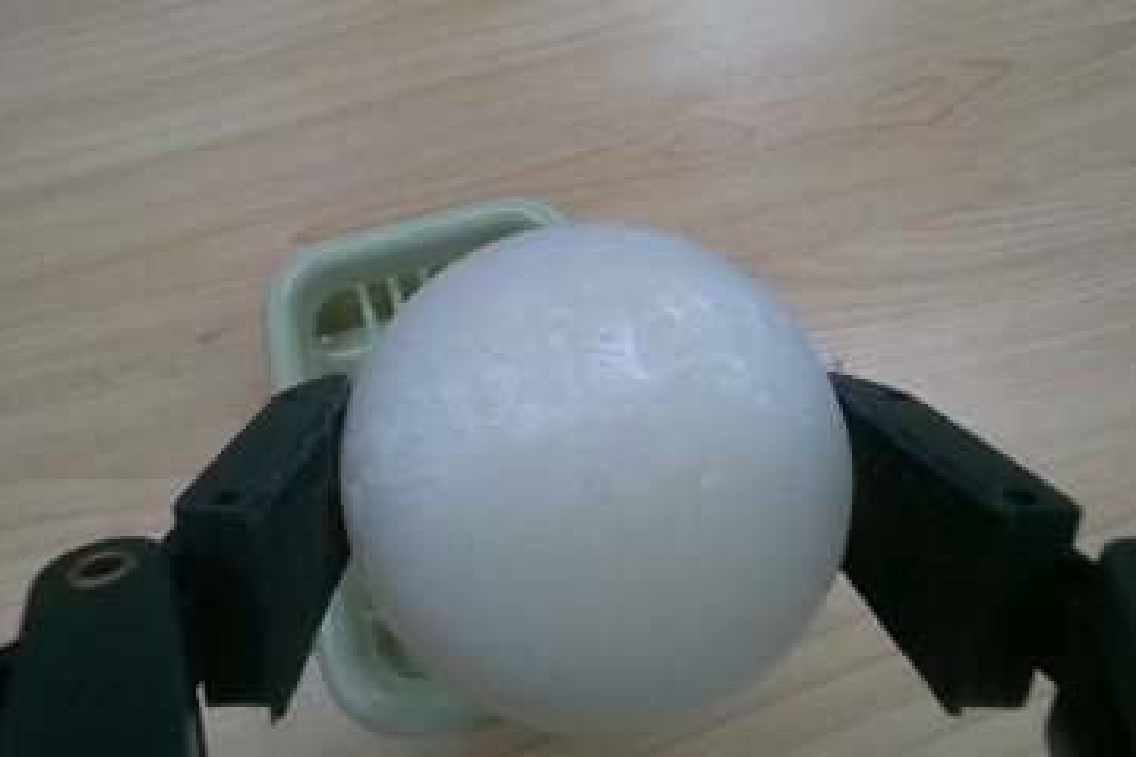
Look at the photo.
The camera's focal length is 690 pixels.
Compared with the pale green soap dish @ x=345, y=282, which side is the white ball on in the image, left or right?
Right.
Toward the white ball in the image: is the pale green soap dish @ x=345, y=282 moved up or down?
Down.
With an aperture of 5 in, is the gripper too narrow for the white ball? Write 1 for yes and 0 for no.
0
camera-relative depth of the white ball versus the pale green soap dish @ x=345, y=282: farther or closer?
Closer.
